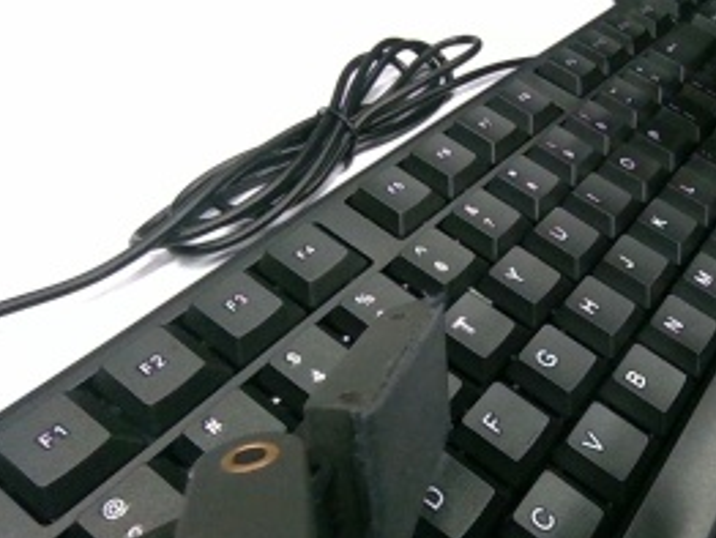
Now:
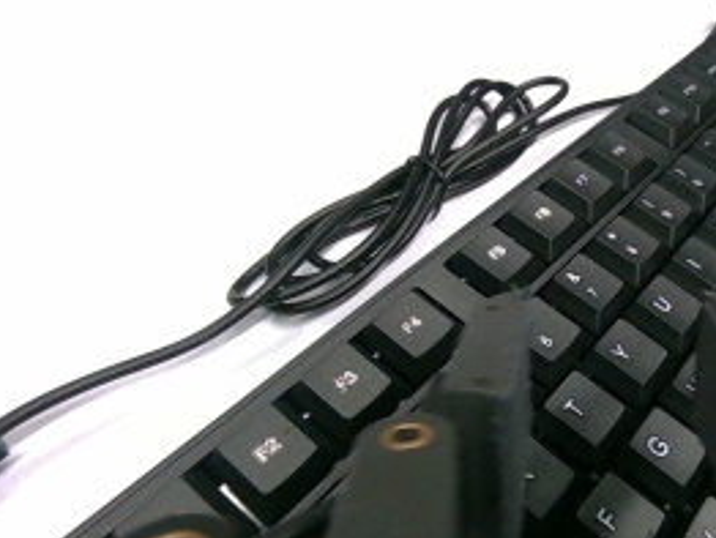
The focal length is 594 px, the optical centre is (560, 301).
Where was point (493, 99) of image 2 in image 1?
[407, 57]
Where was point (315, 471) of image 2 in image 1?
[202, 386]
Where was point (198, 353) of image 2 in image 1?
[95, 288]
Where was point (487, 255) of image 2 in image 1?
[387, 190]
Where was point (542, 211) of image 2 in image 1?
[444, 151]
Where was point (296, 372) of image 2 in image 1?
[189, 299]
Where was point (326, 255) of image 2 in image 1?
[233, 202]
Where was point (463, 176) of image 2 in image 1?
[374, 127]
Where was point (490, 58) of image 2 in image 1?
[409, 22]
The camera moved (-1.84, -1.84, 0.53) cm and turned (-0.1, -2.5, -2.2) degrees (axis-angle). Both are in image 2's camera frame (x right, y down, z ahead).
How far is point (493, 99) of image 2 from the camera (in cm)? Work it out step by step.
Same point in image 1: (407, 57)
Lens distortion: small
Corrected for the turn = (407, 57) rotated by (0.1, 2.5, 2.2) degrees = (444, 53)
Shift in x = 444 - 493 = -49 px
Pixels from centre = 444 - 560 = -116 px
Depth = (focal length * move right - pixels from centre * move ahead) / shift = (594 * (-1.84) - (-116) * 0.53) / (-49) = (-1092.96 - (-61.48)) / (-49) = -1031.48 / (-49) = 21.1 cm
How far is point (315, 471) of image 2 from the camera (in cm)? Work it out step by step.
Same point in image 1: (202, 386)
Lens distortion: small
Corrected for the turn = (202, 386) rotated by (0.1, 2.5, 2.2) degrees = (234, 370)
Shift in y = 370 - 471 = -101 px
Pixels from centre = 370 - 301 = 69 px
Depth = (focal length * move down - pixels from centre * move ahead) / shift = (594 * (-1.84) - 69 * 0.53) / (-101) = (-1092.96 - 36.57) / (-101) = -1129.53 / (-101) = 11.2 cm
